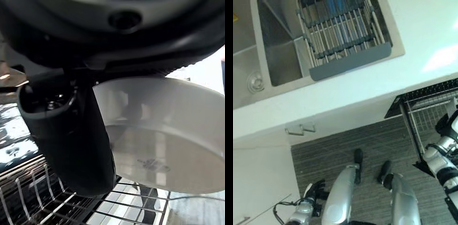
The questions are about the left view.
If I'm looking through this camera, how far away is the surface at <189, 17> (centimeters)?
4.7 centimeters.

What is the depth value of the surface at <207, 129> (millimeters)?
89 millimeters.

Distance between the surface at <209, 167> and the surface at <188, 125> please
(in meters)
0.053 meters.

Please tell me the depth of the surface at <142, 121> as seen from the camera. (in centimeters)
9.1 centimeters.

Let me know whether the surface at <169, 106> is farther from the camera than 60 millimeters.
Yes.

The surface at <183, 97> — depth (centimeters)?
8.6 centimeters.

